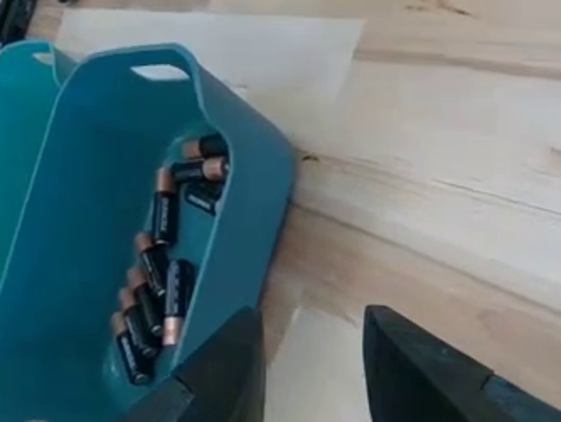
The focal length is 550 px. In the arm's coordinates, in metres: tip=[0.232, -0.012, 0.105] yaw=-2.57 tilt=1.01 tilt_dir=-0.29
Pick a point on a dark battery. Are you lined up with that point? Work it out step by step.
Dark battery: at (181, 274)
Where the gripper would land if lowered straight down: (530, 373)
Offset right in the picture: about -0.173 m
Offset up in the picture: about 0.066 m
Picture right, in the arm's axes = (cos(yaw), sin(yaw)) = (cos(-2.57), sin(-2.57)) = (-0.841, -0.541)
Picture up, in the arm's axes = (-sin(yaw), cos(yaw)) = (0.541, -0.841)
Move = offset right * picture right + offset up * picture up = -0.173 * (-0.841, -0.541) + 0.066 * (0.541, -0.841) = (0.181, 0.038) m
Target = tip + move = (0.232, -0.012) + (0.181, 0.038) = (0.413, 0.026) m
Length of the move = sqrt(0.181^2 + 0.038^2) = 0.185 m
Lined up (within 0.02 m)? 0.185 >= 0.02, so no
